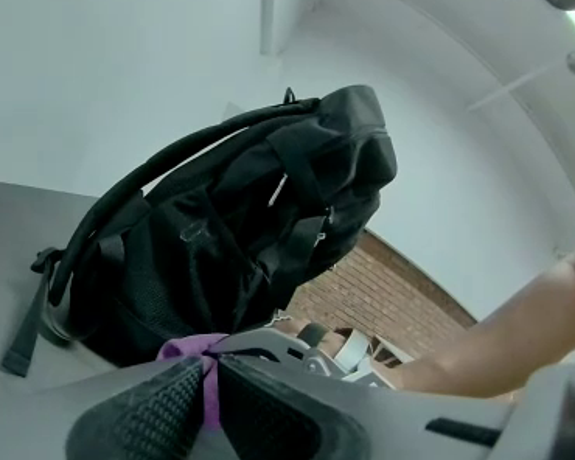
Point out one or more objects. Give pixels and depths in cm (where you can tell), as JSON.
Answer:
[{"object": "backpack", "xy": [226, 235], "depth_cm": 23.1}, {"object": "cloth", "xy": [212, 397]}]

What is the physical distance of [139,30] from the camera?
0.47 m

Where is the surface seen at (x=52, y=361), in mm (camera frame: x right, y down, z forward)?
(-208, 126, 126)

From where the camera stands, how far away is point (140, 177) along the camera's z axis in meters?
0.22

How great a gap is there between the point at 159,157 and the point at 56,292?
191mm

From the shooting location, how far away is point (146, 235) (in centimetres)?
19.9

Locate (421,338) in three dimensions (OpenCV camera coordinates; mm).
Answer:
(1340, 990, 2142)

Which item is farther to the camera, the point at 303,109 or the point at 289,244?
the point at 303,109

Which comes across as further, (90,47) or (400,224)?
(400,224)

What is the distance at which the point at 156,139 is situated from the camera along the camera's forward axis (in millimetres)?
878

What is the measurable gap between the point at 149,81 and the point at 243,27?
765 mm

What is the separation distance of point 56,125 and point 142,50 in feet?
1.18

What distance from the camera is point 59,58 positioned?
0.29m

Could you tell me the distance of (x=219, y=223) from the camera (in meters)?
0.23

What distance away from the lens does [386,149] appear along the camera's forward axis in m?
0.31

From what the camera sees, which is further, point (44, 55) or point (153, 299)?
point (44, 55)

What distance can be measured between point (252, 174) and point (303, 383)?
0.637ft

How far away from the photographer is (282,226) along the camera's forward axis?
0.26 metres
